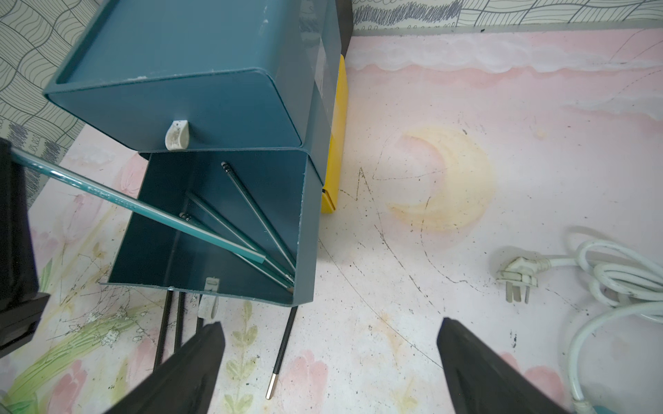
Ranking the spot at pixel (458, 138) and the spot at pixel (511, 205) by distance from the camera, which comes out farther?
The more distant is the spot at pixel (458, 138).
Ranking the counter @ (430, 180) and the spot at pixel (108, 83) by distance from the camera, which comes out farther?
The more distant is the counter @ (430, 180).
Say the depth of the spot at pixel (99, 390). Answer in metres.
Depth: 0.316 m.
